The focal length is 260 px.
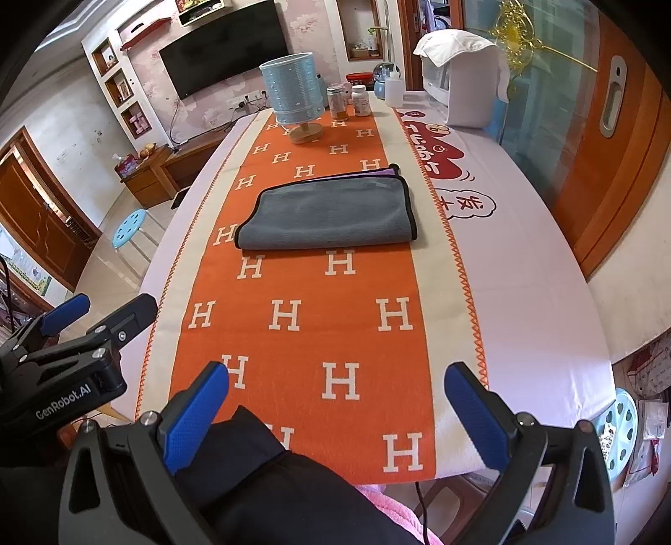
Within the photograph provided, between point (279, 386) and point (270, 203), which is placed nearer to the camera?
point (279, 386)

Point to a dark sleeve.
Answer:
(271, 470)

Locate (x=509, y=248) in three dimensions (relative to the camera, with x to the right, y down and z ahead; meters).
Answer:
(0.286, -0.066, 0.351)

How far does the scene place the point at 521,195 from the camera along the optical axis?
16.15 inches

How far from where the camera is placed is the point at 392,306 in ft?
1.096

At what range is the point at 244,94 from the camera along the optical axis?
1.710 m

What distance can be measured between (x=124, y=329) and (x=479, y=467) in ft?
1.153

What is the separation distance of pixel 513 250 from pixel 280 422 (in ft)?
1.412

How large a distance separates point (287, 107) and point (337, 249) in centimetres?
41.7

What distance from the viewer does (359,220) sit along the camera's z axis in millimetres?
404

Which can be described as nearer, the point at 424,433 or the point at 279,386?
the point at 424,433

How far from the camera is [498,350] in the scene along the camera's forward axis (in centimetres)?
27.6

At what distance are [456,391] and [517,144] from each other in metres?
0.848

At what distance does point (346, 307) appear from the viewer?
0.344 metres

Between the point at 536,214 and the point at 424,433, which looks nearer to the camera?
the point at 424,433

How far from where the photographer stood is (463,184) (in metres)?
0.442

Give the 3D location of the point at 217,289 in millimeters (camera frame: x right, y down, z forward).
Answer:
(-201, 2, 398)

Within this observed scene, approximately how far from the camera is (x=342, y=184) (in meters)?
0.467
